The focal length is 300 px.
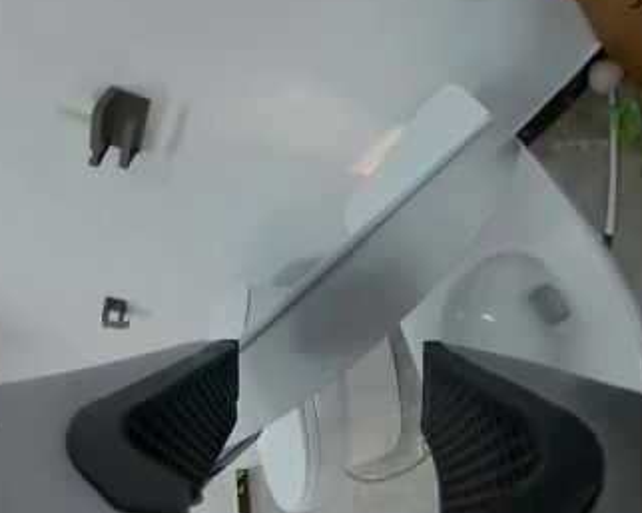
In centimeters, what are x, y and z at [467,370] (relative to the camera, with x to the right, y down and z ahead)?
(3.6, 2.9, 7.1)

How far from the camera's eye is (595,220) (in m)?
0.626

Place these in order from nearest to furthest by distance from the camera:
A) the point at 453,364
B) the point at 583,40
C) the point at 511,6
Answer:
1. the point at 453,364
2. the point at 511,6
3. the point at 583,40

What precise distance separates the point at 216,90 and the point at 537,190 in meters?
0.636

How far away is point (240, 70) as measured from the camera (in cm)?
53.9

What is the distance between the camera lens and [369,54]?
539 mm

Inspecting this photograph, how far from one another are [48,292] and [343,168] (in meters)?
1.587

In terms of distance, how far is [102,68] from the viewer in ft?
1.564

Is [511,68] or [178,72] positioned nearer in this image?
[178,72]

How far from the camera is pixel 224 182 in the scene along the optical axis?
0.805m

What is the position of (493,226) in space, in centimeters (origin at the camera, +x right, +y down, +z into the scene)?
(25.8, -3.8, 41.4)

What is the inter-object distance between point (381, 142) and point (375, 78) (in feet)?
0.620

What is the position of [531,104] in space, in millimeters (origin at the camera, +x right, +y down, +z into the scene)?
(602, -405, 675)

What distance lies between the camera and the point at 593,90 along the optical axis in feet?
1.998

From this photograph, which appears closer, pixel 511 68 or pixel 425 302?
pixel 425 302

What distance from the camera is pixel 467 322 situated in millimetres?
445

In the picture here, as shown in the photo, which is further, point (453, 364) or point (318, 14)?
point (318, 14)

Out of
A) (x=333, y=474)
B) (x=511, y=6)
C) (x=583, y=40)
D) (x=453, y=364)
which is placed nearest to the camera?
(x=453, y=364)

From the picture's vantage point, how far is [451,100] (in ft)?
1.606

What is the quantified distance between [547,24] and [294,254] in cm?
107.2

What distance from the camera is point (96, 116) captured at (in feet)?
1.568

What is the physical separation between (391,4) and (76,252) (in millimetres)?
1323

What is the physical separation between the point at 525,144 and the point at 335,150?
0.616 meters
